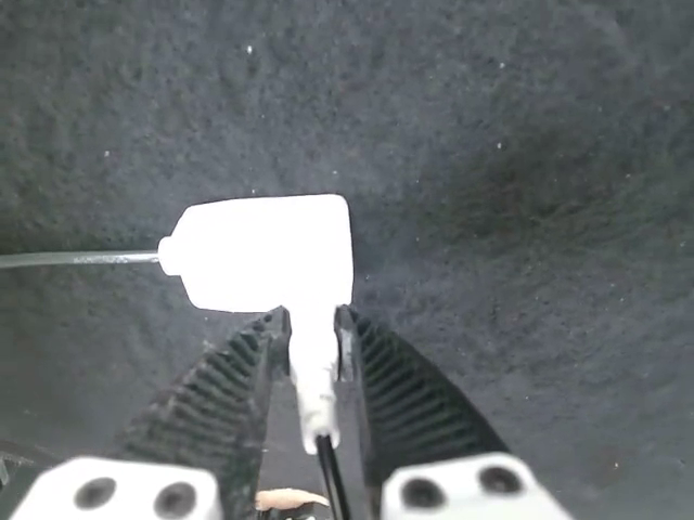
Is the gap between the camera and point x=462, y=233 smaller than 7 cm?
No.
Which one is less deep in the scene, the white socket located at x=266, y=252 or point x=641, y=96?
Point x=641, y=96.
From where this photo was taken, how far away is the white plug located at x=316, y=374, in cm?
12.1 cm.
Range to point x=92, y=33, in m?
0.116 m.
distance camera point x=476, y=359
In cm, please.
17.4 cm.
